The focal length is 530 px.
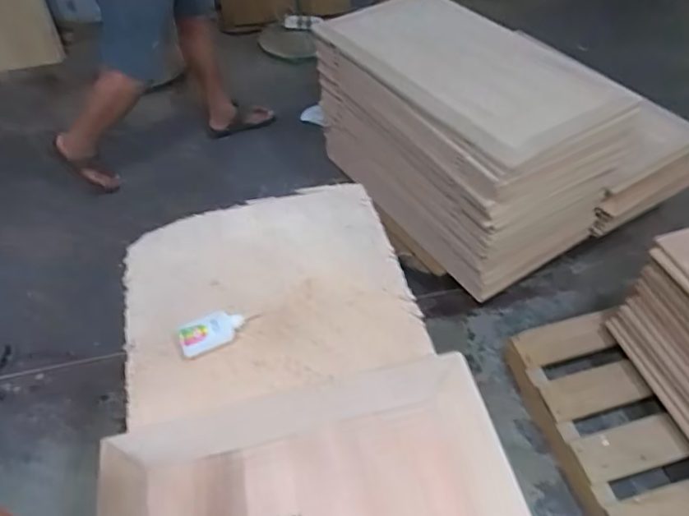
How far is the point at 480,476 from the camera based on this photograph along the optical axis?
51.2 centimetres

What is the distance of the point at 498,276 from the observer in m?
1.339

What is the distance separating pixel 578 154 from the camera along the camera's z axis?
3.760ft

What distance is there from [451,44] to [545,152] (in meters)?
0.689

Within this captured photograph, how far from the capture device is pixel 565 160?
113.2 centimetres

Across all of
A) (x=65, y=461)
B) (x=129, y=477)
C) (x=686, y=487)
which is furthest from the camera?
(x=65, y=461)

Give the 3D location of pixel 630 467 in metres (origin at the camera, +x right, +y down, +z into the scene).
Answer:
(0.623, 0.458, 1.167)

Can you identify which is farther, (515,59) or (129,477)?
(515,59)

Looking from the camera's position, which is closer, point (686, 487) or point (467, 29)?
point (686, 487)

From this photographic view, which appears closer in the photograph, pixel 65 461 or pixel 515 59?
pixel 65 461

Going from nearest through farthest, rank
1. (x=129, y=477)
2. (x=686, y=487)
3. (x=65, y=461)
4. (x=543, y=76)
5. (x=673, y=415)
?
(x=129, y=477)
(x=686, y=487)
(x=673, y=415)
(x=65, y=461)
(x=543, y=76)

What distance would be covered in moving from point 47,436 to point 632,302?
4.987 feet

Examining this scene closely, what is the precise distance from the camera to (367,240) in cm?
73.6

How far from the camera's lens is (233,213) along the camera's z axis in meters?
0.793

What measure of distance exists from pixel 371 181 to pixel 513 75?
528 mm

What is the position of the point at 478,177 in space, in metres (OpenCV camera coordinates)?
(0.280, -0.167, 1.113)

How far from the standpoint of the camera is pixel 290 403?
591 mm

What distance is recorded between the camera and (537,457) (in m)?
1.279

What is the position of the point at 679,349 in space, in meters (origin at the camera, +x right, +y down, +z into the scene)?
(0.733, 0.201, 1.170)

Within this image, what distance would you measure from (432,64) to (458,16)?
0.501ft

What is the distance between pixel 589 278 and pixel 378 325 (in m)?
1.208

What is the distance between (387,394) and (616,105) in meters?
0.875

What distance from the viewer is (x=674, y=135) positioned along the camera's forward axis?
4.567 ft
